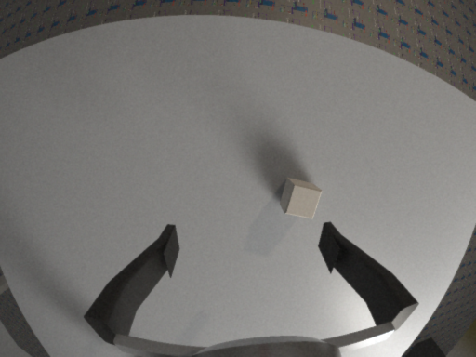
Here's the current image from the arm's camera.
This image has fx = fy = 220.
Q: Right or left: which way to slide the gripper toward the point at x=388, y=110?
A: right
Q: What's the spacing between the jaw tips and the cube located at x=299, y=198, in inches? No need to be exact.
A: approx. 3 inches
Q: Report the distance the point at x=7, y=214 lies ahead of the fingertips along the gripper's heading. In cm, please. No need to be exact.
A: approx. 8 centimeters
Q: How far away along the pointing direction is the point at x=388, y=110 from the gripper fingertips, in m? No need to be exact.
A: approx. 0.09 meters
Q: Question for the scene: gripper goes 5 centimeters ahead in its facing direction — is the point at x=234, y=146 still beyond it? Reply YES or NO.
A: YES
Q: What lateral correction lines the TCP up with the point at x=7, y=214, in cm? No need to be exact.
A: 43 centimeters left
